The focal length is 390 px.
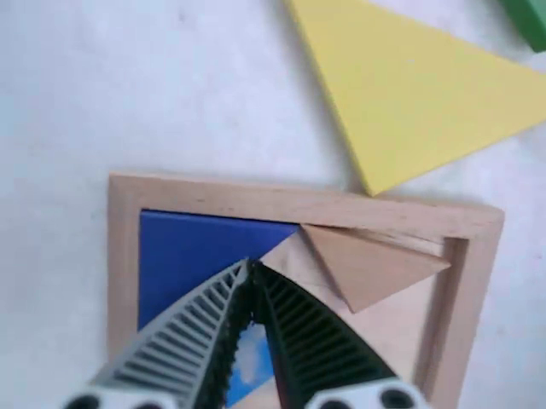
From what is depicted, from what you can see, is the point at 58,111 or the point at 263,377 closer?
the point at 58,111

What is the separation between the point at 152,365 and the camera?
8.8cm

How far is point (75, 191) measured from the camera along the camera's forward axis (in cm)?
11.6

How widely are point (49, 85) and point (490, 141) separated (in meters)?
0.122

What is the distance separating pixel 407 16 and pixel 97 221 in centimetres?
10.6

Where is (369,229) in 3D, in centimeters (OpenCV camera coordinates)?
(3.1, 0.9, 11.4)

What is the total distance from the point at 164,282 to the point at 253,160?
4.5cm

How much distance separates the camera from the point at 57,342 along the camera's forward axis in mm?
134

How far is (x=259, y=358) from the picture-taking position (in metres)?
0.129

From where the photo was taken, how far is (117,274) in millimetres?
115

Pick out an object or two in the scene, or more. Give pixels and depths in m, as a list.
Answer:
- yellow triangle [419,85]: 0.103 m
- square wooden tray [282,197]: 0.109 m
- wood-coloured triangle [367,266]: 0.113 m

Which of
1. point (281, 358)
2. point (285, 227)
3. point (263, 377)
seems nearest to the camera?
point (281, 358)

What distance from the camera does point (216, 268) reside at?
114 millimetres

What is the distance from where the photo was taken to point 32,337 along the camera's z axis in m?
0.133

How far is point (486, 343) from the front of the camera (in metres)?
0.131

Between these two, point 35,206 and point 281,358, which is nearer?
point 281,358

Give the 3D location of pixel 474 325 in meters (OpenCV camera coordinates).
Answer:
(0.066, 0.039, 0.122)

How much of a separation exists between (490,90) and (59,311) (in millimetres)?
147
